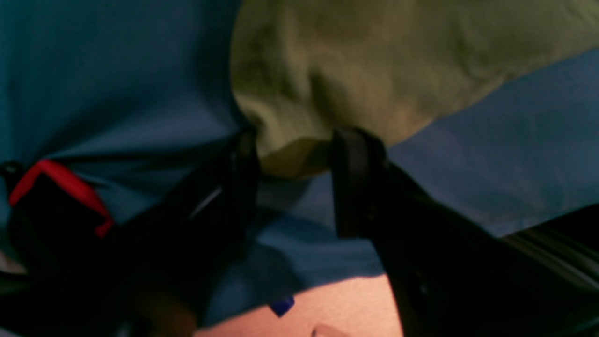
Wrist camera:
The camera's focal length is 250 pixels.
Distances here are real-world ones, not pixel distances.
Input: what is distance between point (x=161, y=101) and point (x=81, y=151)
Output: Roughly 4.0 cm in a straight line.
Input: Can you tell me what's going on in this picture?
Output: A close-up view shows a gripper's dark fingers at a fold of rumpled cloth, with a pale pinkish surface visible below.
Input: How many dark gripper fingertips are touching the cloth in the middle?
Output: Two dark fingertips are there.
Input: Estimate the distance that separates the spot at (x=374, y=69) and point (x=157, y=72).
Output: approx 9.2 cm
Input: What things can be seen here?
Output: Blue cloth, tan cloth, dark gripper fingers, a black and red item, a pinkish surface
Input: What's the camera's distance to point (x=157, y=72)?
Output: The camera is 10.5 cm from point (x=157, y=72).
